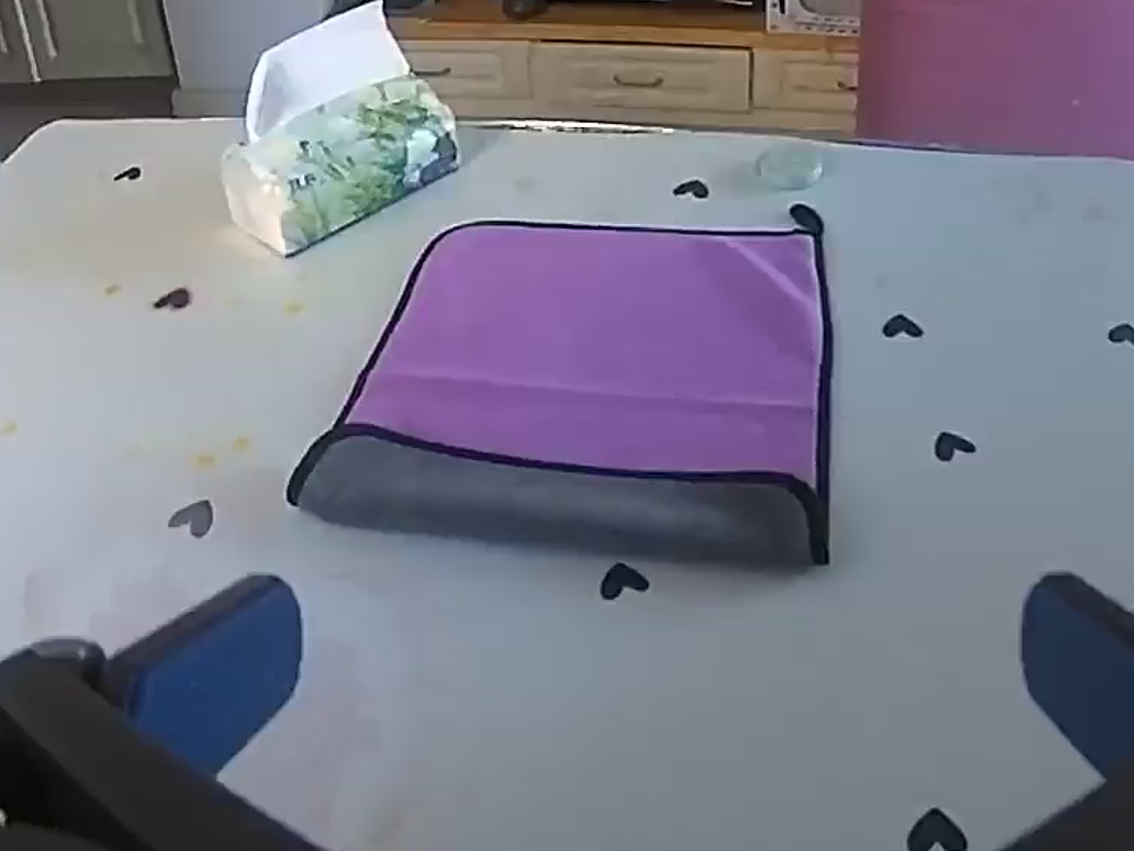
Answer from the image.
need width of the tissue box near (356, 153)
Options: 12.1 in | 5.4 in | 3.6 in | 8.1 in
3.6 in
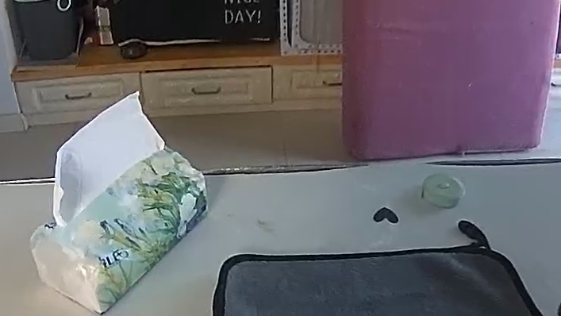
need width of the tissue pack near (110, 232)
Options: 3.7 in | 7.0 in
7.0 in
